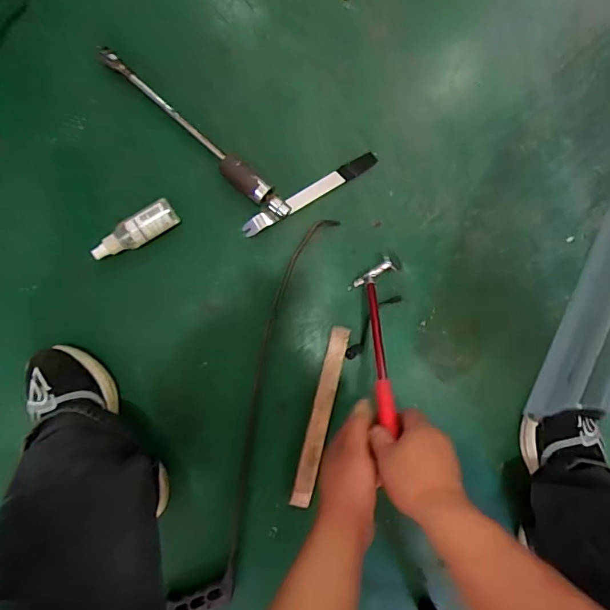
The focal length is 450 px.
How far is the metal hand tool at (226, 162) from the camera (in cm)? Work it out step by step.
Edge pixels: (99, 49), (285, 217)
Actual size across the view ≈ 39.2 cm
Size in the image = √((285 - 99)² + (217 - 49)²) = 251 px
Distance from the camera = focal length × actual size / size in the image = 450 × 39.2 / 251 = 70.3 cm
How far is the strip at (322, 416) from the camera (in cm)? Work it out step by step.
Edge pixels: (342, 326), (299, 508)
Actual size across the view ≈ 29.7 cm
Size in the image = √((342 - 299)² + (508 - 326)²) = 187 px
Distance from the camera = focal length × actual size / size in the image = 450 × 29.7 / 187 = 71.5 cm
